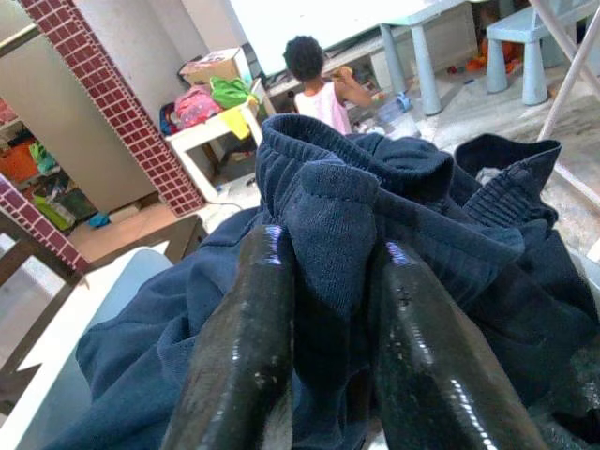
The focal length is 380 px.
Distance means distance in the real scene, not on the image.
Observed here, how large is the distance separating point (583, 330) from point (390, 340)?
192 millimetres

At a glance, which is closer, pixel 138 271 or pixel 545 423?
pixel 545 423

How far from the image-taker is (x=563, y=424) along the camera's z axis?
19.7 cm

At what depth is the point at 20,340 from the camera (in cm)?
92.3

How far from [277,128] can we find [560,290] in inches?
7.21

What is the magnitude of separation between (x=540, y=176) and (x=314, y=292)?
230 mm

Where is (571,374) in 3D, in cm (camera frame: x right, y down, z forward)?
(14.6, 8.1, 20.0)

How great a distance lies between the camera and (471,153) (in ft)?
0.941

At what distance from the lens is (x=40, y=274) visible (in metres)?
1.024

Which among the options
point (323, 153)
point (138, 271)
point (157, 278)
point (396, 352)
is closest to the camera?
point (396, 352)

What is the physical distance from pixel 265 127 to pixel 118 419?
15.0 centimetres

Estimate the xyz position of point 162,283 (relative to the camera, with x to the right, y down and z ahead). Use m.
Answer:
(-0.088, 0.036, 0.233)

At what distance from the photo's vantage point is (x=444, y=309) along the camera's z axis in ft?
0.210

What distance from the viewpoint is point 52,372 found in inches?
10.58

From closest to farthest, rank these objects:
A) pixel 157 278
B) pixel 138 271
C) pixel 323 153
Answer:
pixel 323 153, pixel 157 278, pixel 138 271

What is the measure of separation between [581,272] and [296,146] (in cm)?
20.0

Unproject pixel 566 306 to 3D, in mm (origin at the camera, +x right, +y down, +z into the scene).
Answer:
(142, 43, 199)

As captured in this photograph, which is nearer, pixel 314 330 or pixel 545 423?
pixel 314 330

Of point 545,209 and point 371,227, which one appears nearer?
point 371,227

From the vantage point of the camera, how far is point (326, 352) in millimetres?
83

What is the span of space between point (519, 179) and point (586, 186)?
3.567 feet

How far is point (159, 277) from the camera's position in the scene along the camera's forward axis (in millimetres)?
243

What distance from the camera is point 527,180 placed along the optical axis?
240 mm
